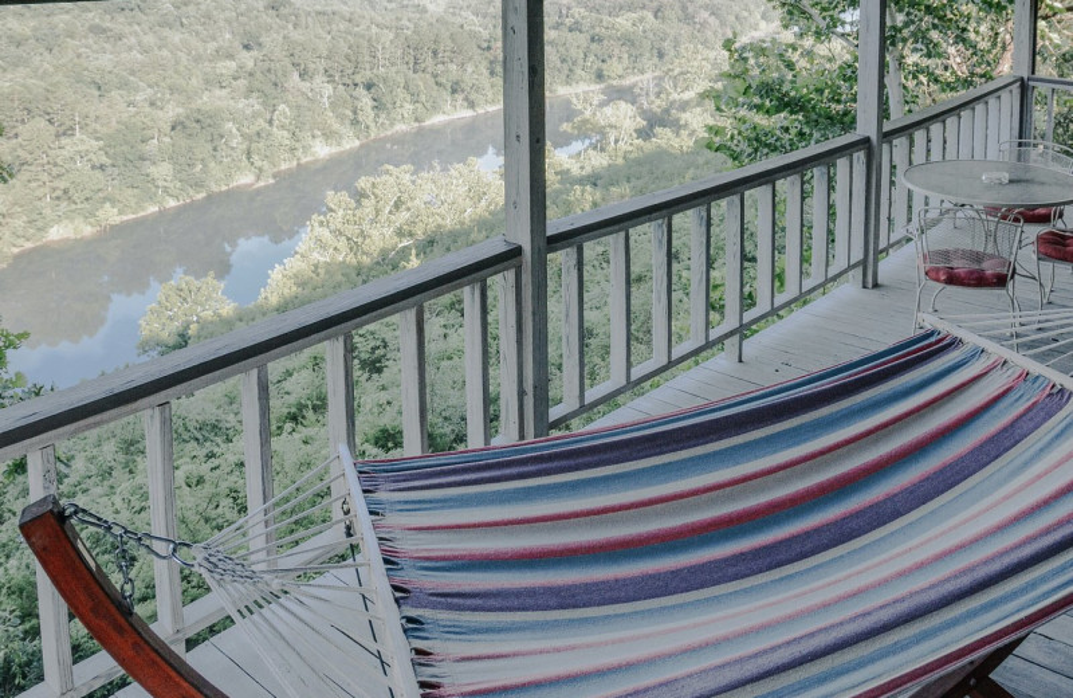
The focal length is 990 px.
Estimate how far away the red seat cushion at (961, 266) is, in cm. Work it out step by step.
Endpoints: (921, 264), (1013, 273)
True size: about 38.6 cm
Apparent size = sqrt((1013 - 921)^2 + (273 - 264)^2) = 92 px
Depth = focal length * true size / apparent size = 990 * 38.6 / 92 = 415.4 cm
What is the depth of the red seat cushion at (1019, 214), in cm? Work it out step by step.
Endpoints: (988, 214), (1062, 214)
True size: about 37.5 cm
Apparent size = 1062 - 988 = 74 px
Depth = focal length * true size / apparent size = 990 * 37.5 / 74 = 501.7 cm
